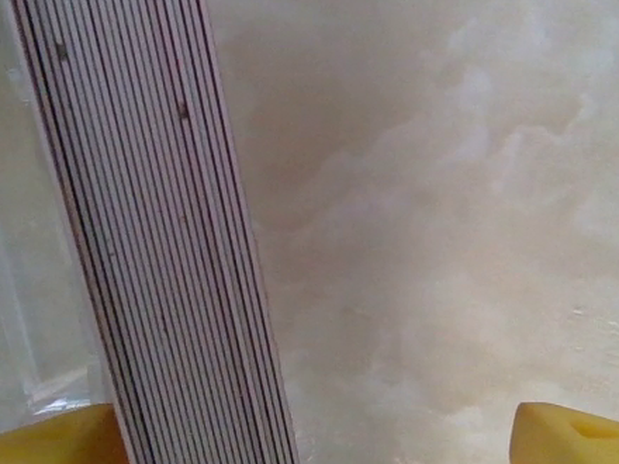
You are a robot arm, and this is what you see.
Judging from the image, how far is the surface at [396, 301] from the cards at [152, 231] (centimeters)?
9.3 cm
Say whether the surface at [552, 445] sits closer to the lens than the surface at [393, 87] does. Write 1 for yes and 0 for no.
1
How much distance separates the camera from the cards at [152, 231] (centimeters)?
6.7 cm
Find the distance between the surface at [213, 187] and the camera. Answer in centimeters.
6.6 cm
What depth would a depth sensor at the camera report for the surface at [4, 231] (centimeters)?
15.5 cm
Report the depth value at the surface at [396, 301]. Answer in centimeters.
14.8 cm
